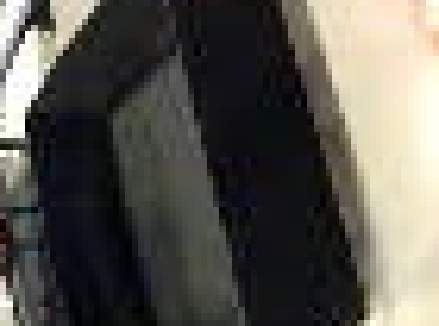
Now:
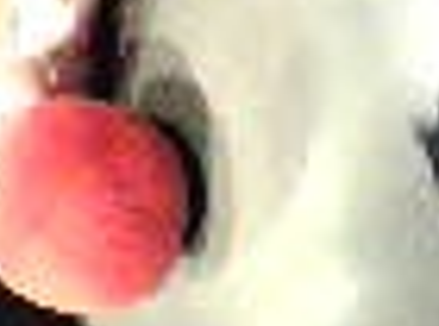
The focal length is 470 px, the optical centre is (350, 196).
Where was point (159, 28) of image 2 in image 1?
out of view
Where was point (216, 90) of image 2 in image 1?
out of view
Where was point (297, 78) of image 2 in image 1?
out of view
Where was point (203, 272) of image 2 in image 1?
out of view
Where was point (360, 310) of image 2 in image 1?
out of view
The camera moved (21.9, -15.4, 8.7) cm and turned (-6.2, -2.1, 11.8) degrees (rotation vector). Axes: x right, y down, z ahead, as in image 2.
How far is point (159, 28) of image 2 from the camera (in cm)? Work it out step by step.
Match in image 1: out of view, so can't triangulate
Depth ≈ 15.8 cm
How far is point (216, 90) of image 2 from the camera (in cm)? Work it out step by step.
Match in image 1: out of view, so can't triangulate
Depth ≈ 14.8 cm
